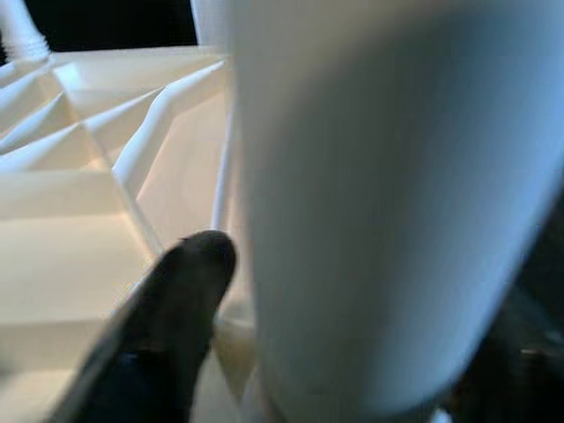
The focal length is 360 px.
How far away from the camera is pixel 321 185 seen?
0.168ft

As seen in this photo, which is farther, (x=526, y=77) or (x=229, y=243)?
(x=229, y=243)

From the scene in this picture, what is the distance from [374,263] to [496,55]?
3.3cm

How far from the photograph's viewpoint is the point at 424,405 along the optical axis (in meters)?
0.063

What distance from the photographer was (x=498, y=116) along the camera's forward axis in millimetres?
47

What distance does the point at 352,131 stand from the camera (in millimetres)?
47

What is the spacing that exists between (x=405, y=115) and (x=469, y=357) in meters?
0.044

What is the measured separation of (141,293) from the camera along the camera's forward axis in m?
0.068

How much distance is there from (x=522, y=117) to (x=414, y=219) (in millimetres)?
19

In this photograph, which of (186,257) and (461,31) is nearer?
(461,31)

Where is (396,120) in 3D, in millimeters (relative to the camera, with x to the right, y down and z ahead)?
(15, -11, 46)

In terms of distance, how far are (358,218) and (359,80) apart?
0.020 m

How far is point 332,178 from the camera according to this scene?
0.052m

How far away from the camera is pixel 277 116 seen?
1.95 inches

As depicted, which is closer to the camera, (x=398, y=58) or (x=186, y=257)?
(x=398, y=58)

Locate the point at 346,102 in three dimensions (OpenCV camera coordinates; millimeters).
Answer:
(8, -13, 45)

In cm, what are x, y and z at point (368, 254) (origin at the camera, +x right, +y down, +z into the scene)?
(1.4, 0.8, 5.7)

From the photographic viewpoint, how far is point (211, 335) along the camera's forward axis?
7.5cm

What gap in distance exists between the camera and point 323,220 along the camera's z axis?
56 millimetres
